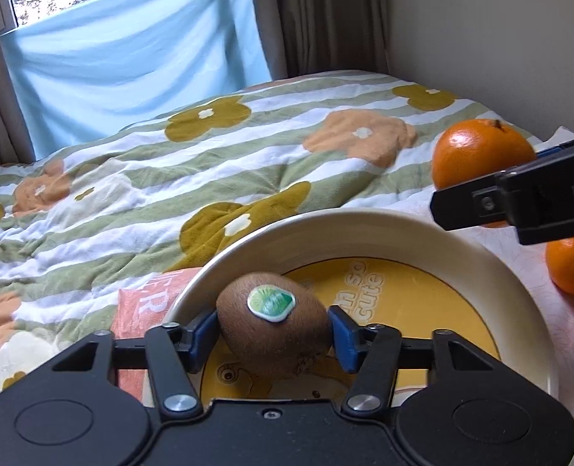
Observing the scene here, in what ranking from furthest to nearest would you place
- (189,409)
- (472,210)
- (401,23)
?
1. (401,23)
2. (472,210)
3. (189,409)

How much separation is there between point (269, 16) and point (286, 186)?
92.5cm

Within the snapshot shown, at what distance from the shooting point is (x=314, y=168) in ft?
2.08

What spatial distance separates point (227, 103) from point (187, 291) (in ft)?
2.93

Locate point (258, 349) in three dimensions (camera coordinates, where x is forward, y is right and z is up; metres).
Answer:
(0.119, -0.011, -0.047)

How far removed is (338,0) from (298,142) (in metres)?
0.91

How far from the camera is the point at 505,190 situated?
6.8 cm

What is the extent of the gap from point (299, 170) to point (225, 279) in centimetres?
50.6

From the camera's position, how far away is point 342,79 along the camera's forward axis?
40.28 inches

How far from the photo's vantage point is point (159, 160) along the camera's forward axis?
0.74 meters

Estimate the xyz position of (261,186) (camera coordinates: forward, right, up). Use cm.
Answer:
(62.4, -5.2, 9.5)

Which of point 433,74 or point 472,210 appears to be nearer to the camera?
point 472,210

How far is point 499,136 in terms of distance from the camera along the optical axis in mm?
109

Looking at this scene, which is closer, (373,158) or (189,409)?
(189,409)

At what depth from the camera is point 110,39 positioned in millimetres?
948

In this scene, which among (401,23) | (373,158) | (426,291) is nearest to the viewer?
(426,291)

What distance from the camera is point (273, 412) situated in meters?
0.06

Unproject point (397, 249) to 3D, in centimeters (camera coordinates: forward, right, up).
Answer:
(18.5, 6.9, -1.0)

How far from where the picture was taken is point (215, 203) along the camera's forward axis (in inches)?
23.42

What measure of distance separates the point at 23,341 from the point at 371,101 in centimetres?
107.0

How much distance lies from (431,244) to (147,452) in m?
0.18

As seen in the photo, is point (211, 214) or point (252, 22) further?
point (252, 22)

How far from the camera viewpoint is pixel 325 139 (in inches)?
28.26
